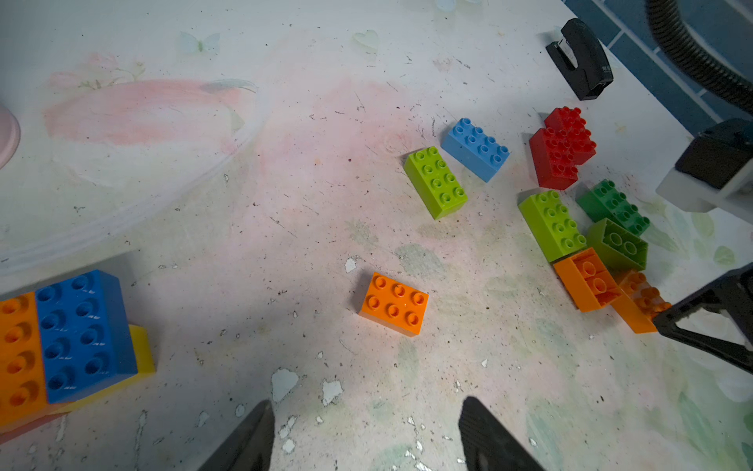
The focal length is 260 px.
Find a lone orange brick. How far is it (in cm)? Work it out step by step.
Pixel: (395, 303)
Opposite edges: (366, 293), (423, 317)
Span in the image = sqrt((423 - 366)^2 + (317 - 293)^2) = 62 px
Actual span ≈ 4.7 cm
Depth = focal length * actual span / span in the image = 260 * 4.7 / 62 = 19.7 cm
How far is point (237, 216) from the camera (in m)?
0.228
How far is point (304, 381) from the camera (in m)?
0.193
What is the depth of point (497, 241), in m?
0.261
